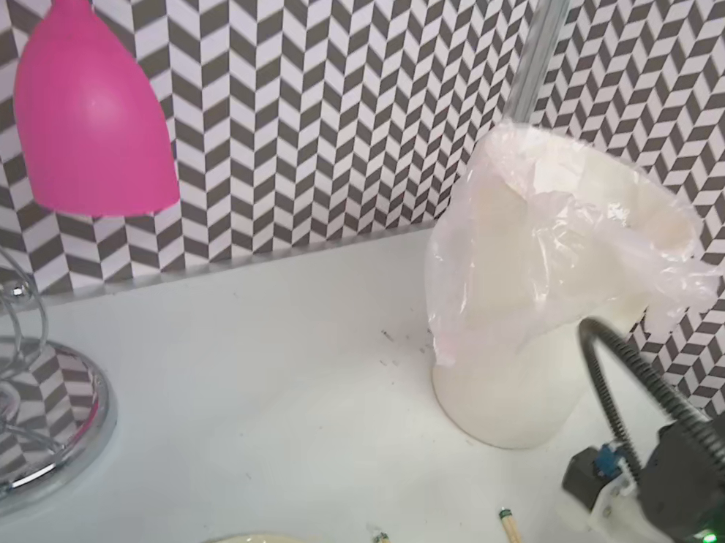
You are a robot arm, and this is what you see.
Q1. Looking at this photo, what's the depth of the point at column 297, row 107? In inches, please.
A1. 22.4 in

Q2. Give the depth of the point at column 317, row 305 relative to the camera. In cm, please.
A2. 57.4 cm

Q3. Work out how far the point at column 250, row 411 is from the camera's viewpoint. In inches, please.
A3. 18.7 in

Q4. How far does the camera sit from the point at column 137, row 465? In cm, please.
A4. 42.3 cm

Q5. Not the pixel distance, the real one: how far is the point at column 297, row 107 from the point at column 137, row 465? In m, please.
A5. 0.352 m

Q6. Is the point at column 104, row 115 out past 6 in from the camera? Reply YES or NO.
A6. YES

